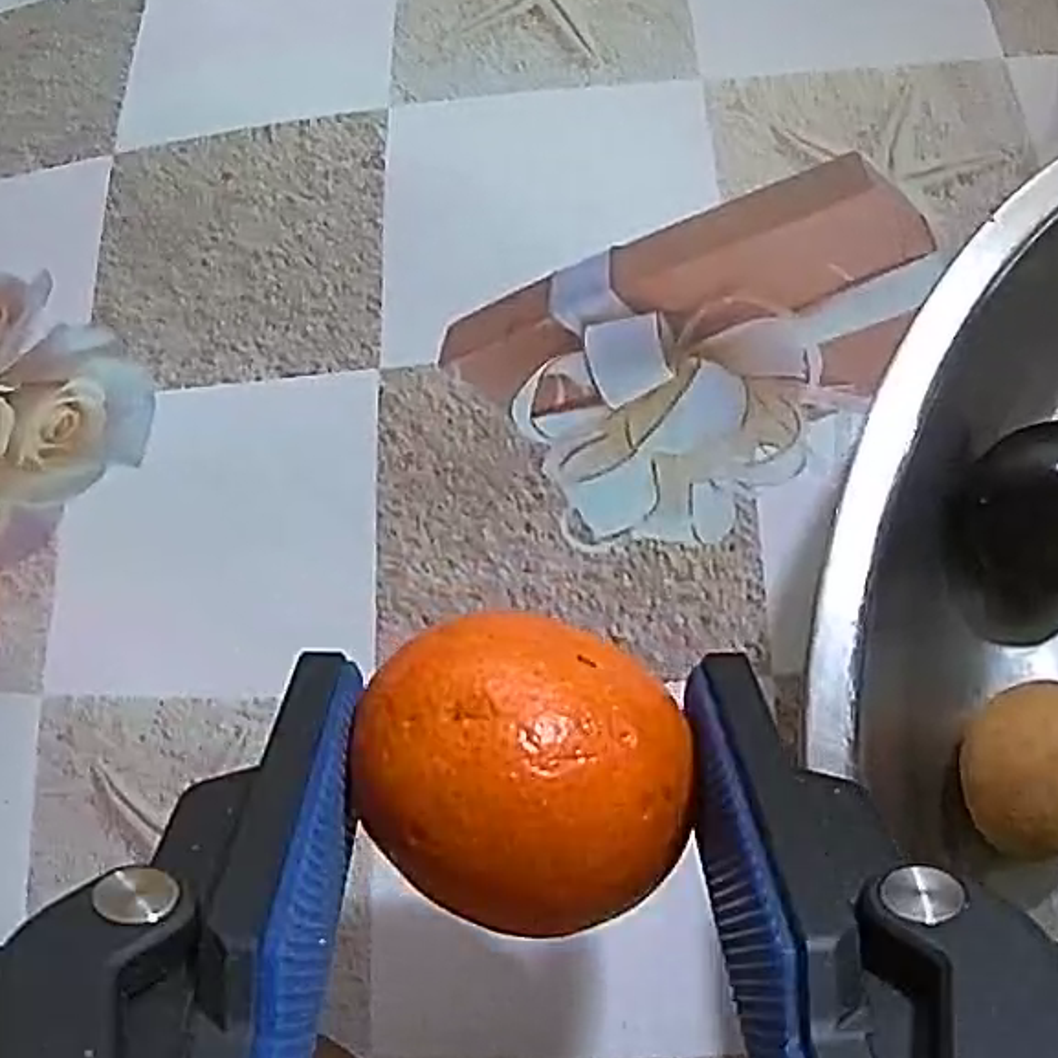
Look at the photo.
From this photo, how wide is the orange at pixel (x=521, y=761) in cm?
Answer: 3 centimetres
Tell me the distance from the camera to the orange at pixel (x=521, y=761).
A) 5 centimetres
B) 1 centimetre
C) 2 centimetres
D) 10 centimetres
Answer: D)
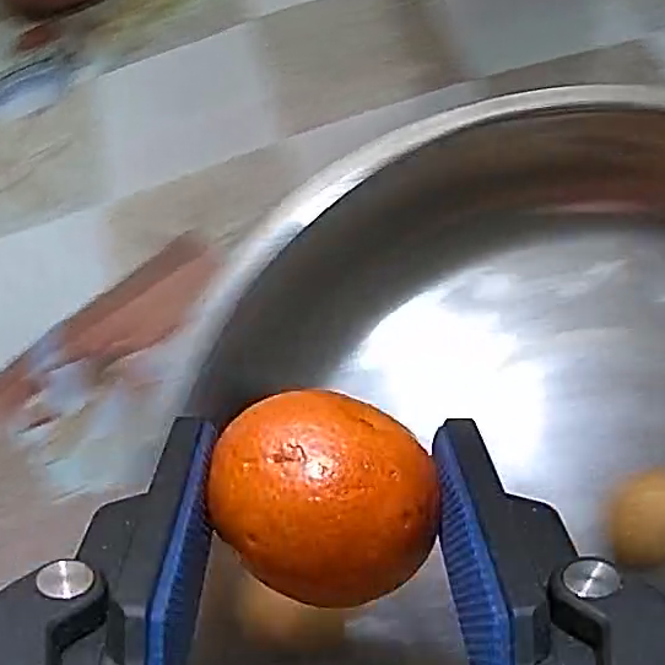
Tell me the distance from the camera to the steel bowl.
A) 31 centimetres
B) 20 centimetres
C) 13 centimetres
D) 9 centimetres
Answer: B)
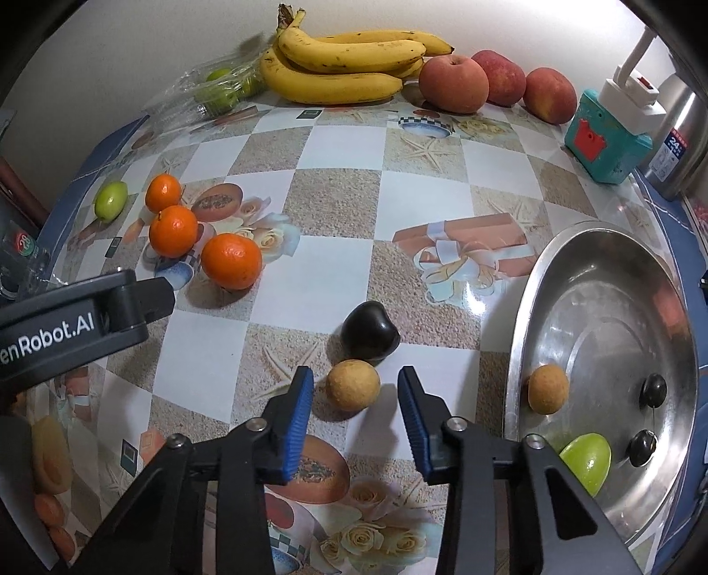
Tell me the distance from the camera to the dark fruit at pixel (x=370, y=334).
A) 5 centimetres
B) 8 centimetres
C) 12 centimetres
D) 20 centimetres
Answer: C)
